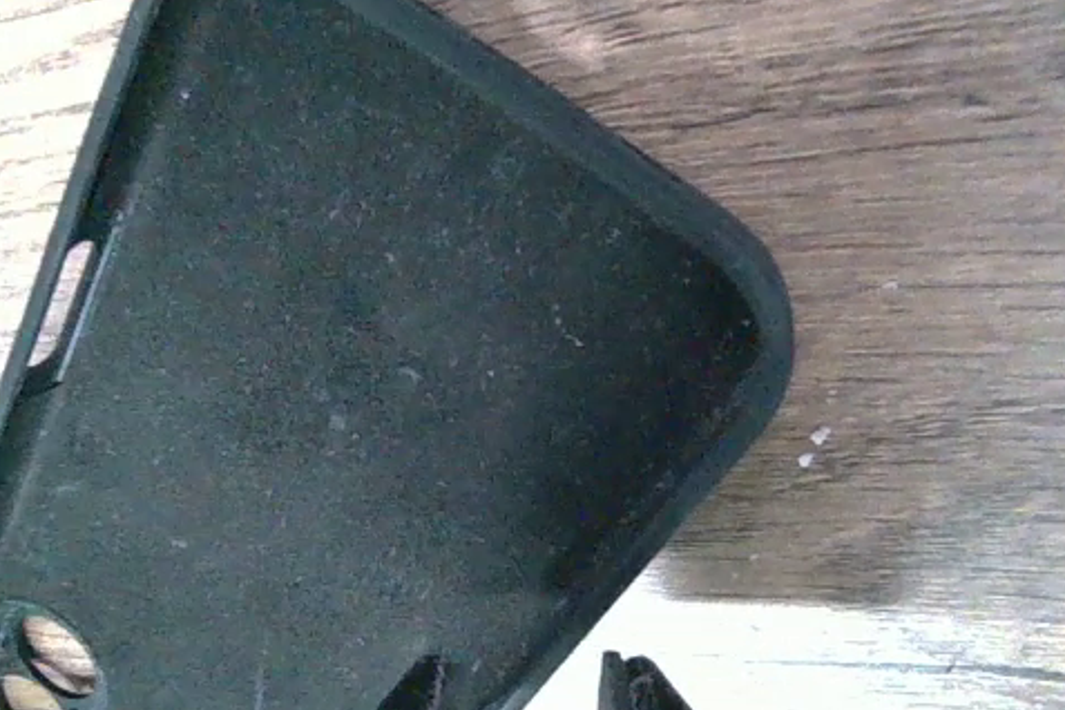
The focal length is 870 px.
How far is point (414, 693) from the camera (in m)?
0.081
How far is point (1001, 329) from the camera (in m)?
0.085
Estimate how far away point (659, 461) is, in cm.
9.5
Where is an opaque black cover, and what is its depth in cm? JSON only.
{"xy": [411, 356], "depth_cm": 9.9}
